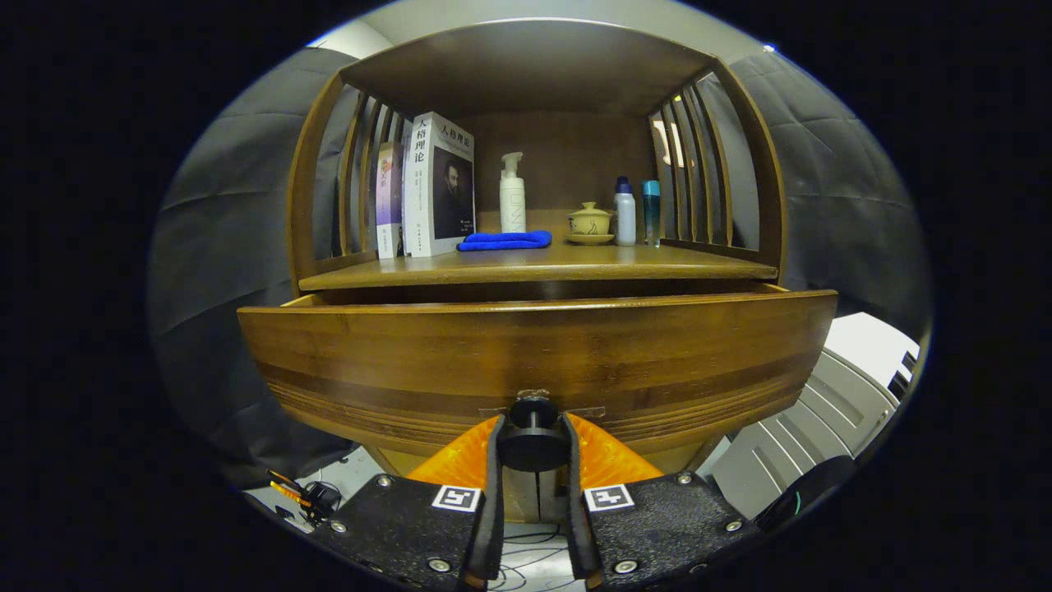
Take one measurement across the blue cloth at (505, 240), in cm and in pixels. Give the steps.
Physical size ≈ 14.1 cm
Opposite edges: (461, 243), (551, 238)
Apparent size = sqrt((551 - 461)^2 + (243 - 238)^2) = 90 px
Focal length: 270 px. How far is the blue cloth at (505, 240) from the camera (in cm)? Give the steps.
Distance from the camera = focal length * physical size / apparent size = 270 * 14.1 / 90 = 42.3 cm
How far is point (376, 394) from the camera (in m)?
0.155
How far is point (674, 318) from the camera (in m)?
0.137
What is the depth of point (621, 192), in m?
0.397
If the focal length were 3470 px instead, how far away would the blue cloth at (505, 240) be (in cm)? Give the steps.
Distance from the camera = focal length * physical size / apparent size = 3470 * 14.1 / 90 = 543.6 cm
